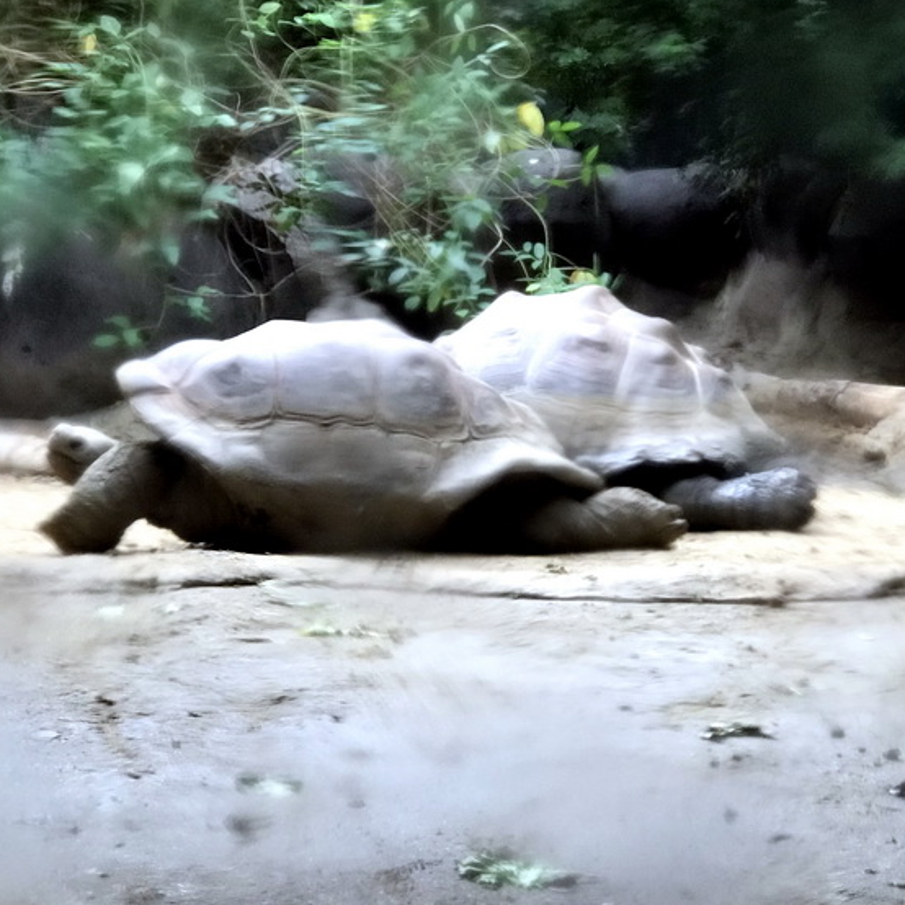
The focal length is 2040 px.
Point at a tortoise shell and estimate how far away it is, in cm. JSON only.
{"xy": [340, 428], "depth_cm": 415.3}
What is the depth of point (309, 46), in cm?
263.4
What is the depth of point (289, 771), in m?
2.66
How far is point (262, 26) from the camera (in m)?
2.60
